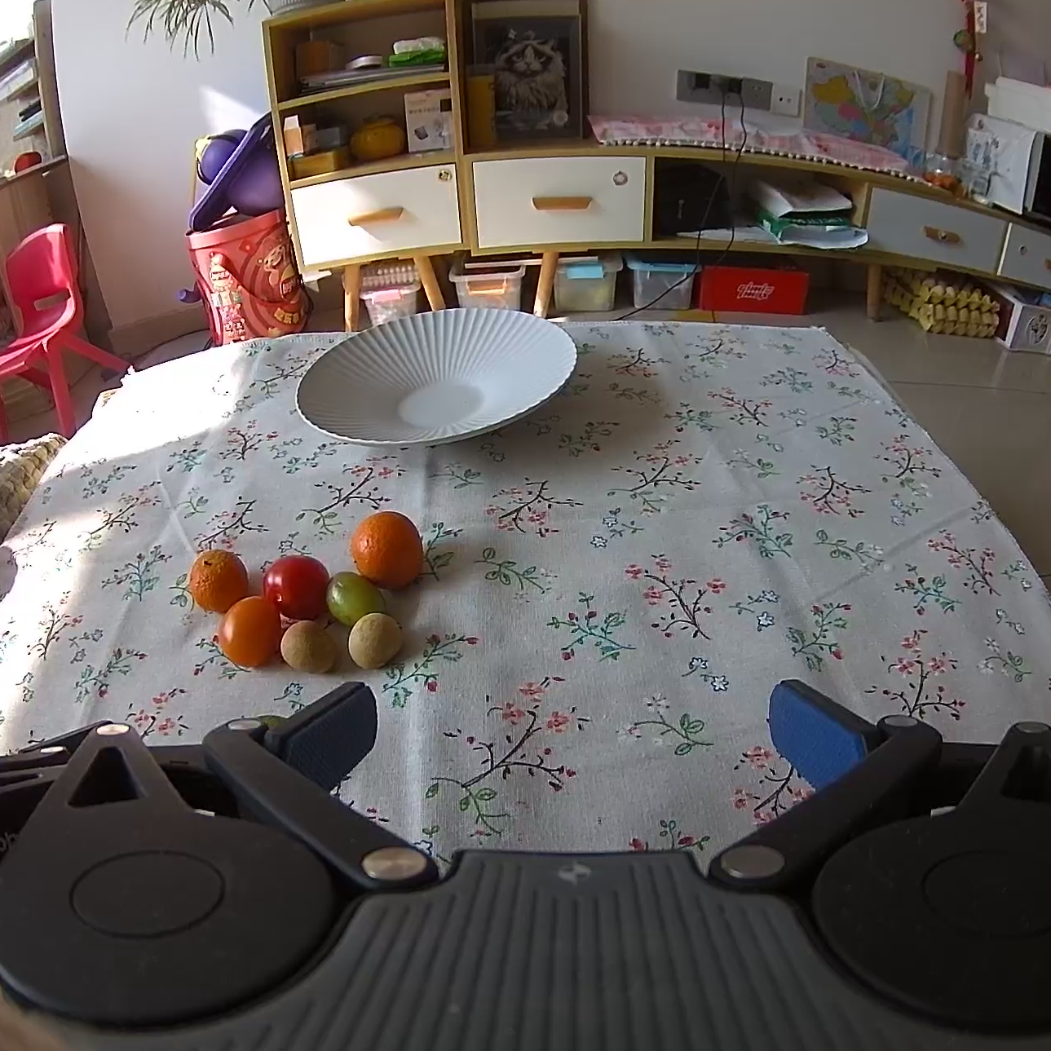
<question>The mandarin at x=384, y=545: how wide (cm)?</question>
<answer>roughly 3.8 cm</answer>
